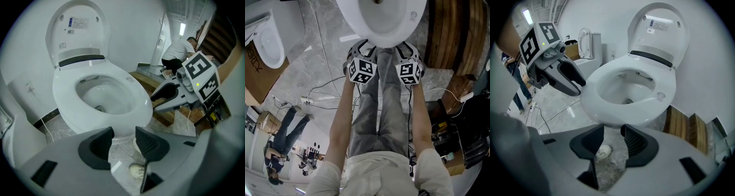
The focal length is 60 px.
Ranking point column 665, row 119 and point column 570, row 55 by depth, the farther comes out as point column 570, row 55.
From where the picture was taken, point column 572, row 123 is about 18.9 in away.
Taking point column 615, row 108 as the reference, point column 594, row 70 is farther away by 24.6 in.
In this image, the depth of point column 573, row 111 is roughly 22.4 in.
